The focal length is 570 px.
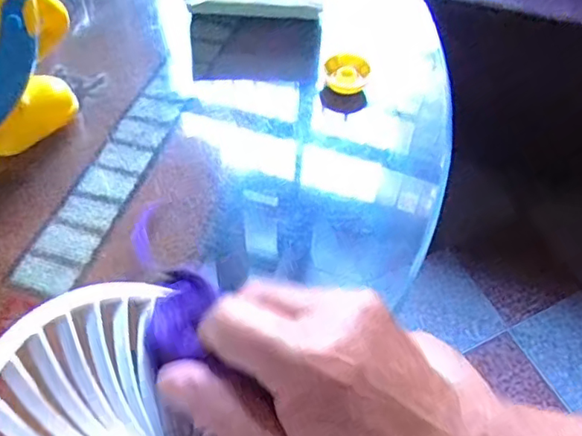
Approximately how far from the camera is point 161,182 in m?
0.403

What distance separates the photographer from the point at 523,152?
39.77 inches

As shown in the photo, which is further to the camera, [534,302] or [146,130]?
[534,302]

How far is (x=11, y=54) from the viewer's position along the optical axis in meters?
0.362

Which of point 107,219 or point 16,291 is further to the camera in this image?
point 107,219

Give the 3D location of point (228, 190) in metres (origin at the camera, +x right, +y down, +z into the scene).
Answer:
(-0.043, -0.019, 0.399)

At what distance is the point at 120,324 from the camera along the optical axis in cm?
25.4

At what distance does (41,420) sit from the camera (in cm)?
20.9

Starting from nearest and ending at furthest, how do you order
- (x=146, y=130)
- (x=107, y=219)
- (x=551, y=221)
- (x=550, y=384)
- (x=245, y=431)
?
(x=245, y=431) → (x=107, y=219) → (x=146, y=130) → (x=550, y=384) → (x=551, y=221)

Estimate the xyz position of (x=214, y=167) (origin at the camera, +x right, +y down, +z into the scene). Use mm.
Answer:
(-55, -36, 410)

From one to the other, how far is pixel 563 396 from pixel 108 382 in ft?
3.038

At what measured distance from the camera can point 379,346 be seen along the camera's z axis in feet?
0.766

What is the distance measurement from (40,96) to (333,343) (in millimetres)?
302

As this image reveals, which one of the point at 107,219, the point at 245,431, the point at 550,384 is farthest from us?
the point at 550,384

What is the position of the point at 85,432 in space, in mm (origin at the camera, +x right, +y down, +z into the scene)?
(-79, 82, 219)

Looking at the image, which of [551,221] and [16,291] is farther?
[551,221]

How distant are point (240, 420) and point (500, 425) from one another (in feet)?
0.370

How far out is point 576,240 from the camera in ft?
3.569

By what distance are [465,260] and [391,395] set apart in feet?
2.891

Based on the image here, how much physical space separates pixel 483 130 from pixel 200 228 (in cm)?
79.7

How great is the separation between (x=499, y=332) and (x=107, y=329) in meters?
0.886

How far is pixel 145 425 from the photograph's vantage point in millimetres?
237

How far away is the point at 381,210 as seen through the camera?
1.270ft
